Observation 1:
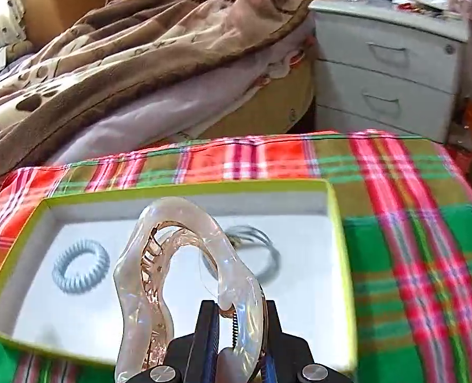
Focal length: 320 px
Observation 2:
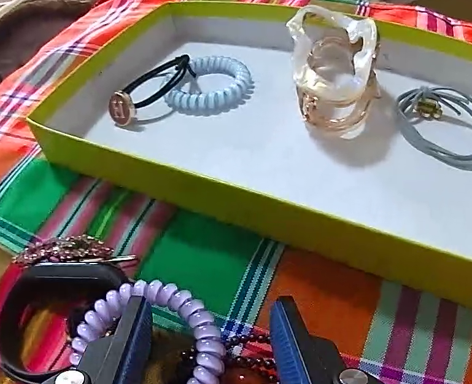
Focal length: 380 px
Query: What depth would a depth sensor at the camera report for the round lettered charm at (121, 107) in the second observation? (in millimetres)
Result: 206 mm
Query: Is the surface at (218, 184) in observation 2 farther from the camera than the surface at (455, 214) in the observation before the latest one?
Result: no
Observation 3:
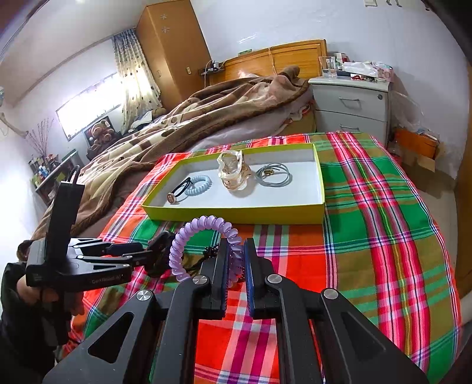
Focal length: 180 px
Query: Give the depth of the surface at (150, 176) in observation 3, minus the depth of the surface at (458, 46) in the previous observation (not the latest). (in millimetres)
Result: 260 mm
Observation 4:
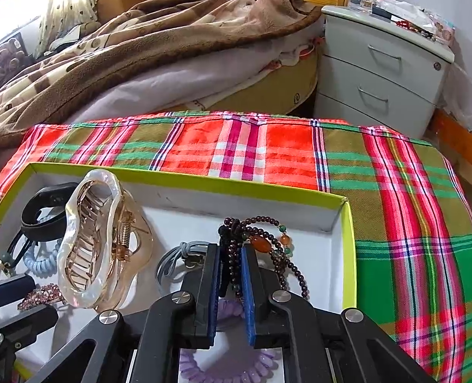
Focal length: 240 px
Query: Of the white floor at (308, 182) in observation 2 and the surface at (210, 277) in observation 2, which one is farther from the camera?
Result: the white floor at (308, 182) in observation 2
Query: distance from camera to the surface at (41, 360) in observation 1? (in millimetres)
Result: 191 mm
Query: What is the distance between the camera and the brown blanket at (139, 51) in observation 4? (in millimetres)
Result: 402 mm
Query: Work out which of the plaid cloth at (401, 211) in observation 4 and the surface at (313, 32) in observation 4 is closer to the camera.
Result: the plaid cloth at (401, 211) in observation 4
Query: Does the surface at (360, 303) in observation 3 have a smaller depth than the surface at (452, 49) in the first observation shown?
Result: yes
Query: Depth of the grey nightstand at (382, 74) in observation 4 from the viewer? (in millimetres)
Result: 506 mm
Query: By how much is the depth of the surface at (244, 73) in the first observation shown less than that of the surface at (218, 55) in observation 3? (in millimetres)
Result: 930 mm
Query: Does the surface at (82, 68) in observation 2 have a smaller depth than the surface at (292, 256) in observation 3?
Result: no
